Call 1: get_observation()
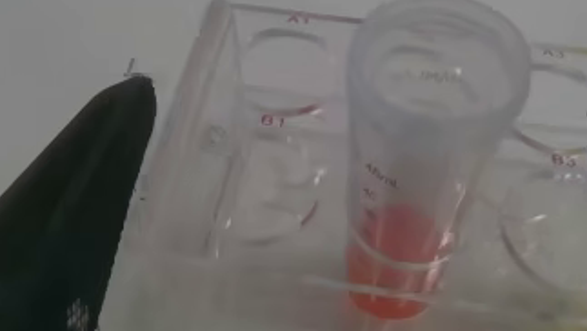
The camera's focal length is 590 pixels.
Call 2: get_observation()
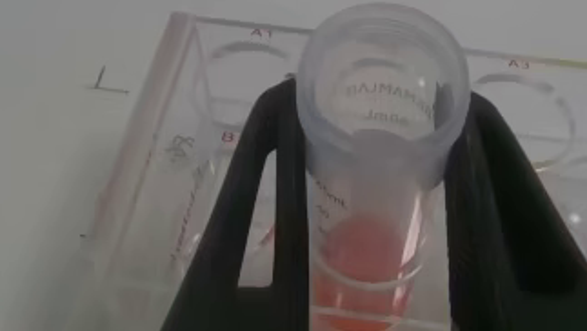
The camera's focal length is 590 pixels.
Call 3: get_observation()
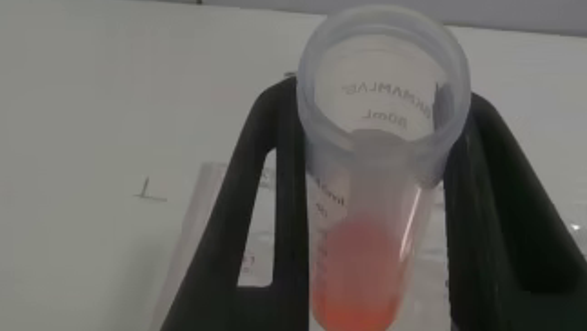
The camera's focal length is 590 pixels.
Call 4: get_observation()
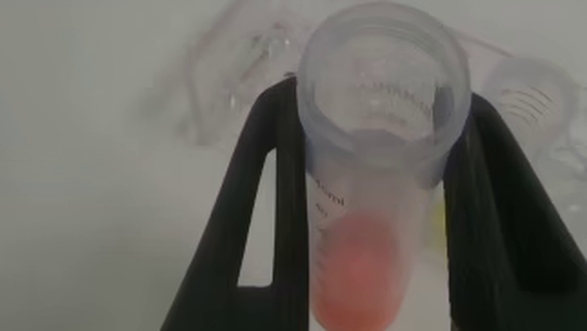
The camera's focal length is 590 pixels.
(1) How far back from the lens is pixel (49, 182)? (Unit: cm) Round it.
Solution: 31 cm
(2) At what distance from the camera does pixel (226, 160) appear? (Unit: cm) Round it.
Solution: 31 cm
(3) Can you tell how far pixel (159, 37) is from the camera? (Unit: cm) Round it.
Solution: 35 cm
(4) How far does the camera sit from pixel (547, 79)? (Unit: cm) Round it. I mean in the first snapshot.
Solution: 25 cm
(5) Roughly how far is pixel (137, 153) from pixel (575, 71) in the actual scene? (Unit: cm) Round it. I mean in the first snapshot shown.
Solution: 21 cm
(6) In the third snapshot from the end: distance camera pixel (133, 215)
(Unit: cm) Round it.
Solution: 22 cm
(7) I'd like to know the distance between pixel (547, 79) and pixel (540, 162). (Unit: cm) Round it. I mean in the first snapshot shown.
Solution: 5 cm
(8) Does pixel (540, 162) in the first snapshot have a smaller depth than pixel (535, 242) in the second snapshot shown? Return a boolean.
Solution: false
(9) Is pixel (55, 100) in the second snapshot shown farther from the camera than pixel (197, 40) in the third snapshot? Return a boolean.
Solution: false
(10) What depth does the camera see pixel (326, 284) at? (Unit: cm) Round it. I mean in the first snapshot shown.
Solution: 20 cm
